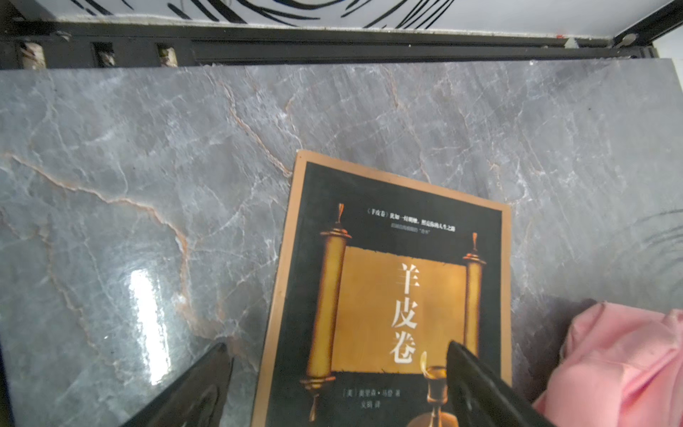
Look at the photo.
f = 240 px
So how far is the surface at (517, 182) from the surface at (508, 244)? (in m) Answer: 0.072
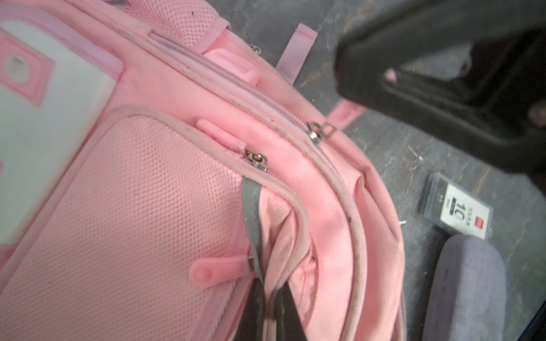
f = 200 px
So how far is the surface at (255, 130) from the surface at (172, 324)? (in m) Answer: 0.098
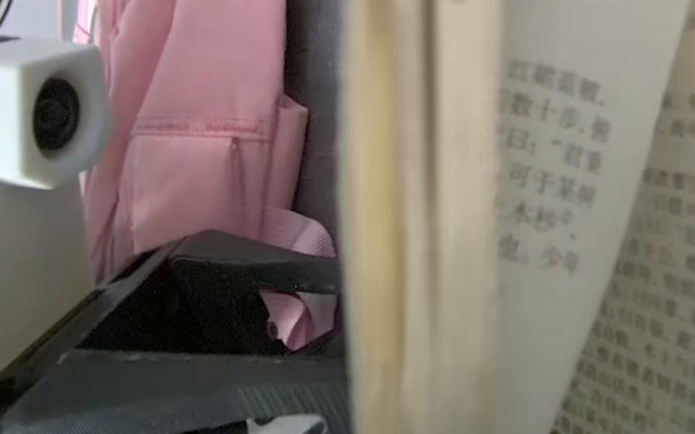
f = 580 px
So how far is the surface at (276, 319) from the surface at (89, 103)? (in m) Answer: 0.087
